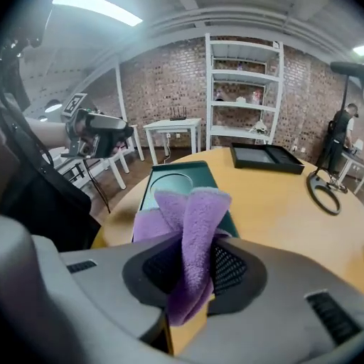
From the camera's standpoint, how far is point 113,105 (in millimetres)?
2355

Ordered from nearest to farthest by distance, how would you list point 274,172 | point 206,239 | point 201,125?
point 206,239, point 274,172, point 201,125

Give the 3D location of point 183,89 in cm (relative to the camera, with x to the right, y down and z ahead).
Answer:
(-3.6, -188.0, 178.9)

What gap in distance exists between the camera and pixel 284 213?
7.37 inches

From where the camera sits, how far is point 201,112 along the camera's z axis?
76.24 inches

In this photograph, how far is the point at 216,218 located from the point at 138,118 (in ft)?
10.63

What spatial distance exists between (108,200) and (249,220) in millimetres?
1793

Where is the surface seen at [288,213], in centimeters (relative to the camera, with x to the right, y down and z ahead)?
(25.9, 7.9, 18.5)

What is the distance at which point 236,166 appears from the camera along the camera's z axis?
1.196 feet

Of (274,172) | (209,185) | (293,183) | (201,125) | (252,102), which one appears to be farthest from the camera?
(201,125)

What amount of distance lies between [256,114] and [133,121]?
9.728 feet

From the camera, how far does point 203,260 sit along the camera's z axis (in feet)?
0.27

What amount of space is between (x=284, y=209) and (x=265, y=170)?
7.64 inches

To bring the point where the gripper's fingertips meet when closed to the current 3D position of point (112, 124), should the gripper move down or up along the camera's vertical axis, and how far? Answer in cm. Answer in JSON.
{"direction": "up", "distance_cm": 16.7}

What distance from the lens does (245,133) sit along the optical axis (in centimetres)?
133.0

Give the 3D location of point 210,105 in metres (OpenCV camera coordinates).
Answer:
(0.364, -1.043, 1.242)

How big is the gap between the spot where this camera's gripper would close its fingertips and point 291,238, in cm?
22.4

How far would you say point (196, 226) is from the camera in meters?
0.09

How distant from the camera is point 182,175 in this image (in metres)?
0.24

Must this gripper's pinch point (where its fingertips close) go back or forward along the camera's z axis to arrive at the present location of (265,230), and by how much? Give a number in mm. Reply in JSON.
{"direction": "forward", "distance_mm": 66}

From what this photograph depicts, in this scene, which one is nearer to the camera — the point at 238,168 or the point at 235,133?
the point at 238,168

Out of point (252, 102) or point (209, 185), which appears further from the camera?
point (252, 102)

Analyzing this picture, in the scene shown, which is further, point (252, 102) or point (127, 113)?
point (127, 113)

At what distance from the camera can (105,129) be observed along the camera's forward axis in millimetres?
189

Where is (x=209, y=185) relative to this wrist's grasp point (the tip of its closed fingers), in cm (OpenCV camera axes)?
(4.4, -4.5, 9.6)

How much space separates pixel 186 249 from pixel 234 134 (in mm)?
1650

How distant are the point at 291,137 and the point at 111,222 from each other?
9.216 feet
